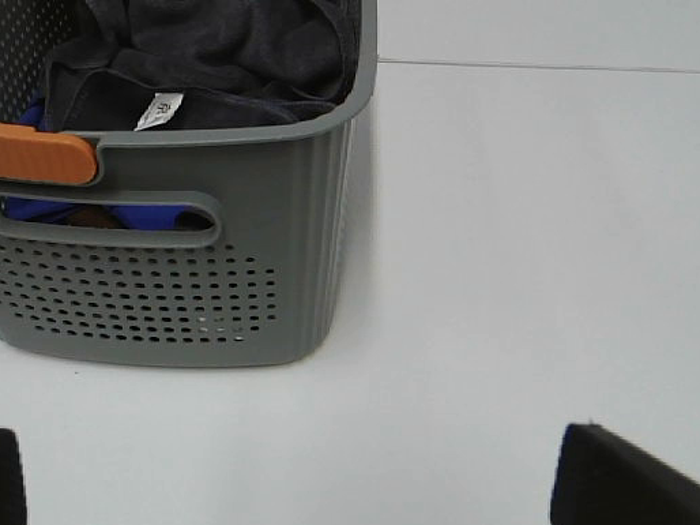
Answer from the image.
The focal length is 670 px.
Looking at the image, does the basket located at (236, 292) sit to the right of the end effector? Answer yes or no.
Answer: no
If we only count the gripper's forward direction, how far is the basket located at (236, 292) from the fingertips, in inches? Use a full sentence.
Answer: To be level with the basket located at (236, 292), the gripper must still advance 10.0 inches.
